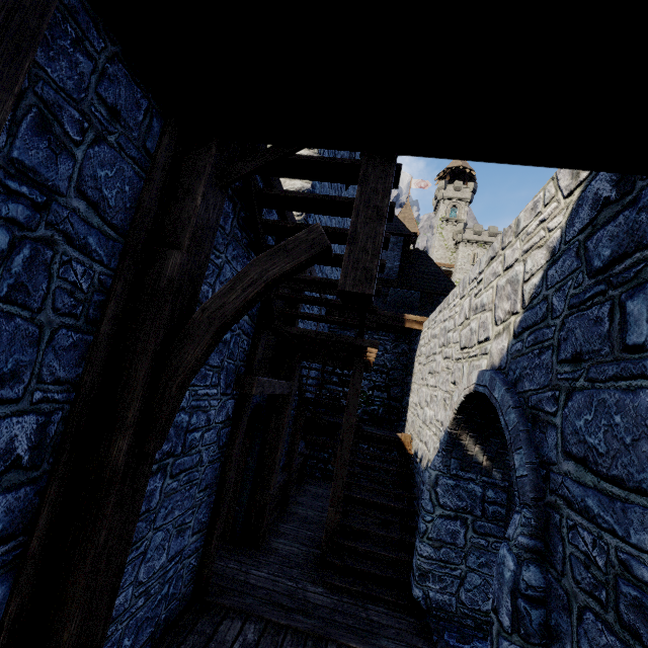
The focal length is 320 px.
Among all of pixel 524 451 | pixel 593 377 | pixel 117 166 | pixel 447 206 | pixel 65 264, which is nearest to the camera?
pixel 65 264

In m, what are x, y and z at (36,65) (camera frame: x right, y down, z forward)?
(-1.37, -1.23, 1.54)

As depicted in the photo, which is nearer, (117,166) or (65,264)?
(65,264)

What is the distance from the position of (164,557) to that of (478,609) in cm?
488

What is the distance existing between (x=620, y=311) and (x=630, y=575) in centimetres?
156

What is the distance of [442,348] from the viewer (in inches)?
291

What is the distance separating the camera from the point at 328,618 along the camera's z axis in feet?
15.7

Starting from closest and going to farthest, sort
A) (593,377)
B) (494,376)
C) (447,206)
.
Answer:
1. (593,377)
2. (494,376)
3. (447,206)

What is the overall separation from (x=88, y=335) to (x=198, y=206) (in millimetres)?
1196

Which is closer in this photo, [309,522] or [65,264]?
[65,264]

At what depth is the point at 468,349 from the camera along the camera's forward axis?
5.45 meters

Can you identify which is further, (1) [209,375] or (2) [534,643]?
(1) [209,375]

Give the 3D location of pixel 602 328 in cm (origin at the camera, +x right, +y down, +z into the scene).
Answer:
(201, 3, 233)

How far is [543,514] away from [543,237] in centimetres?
268

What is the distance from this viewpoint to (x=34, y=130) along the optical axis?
1.58 m

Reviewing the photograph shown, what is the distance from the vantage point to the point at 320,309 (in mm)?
10344

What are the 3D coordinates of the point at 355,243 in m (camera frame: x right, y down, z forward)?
(0.22, -0.56, 2.26)

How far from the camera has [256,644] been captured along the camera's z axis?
398 cm

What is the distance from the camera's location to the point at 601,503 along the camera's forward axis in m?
2.07

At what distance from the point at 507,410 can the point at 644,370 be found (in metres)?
1.60

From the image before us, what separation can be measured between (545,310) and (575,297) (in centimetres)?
47

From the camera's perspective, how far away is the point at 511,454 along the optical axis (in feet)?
10.3

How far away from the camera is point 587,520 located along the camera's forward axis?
7.11 ft
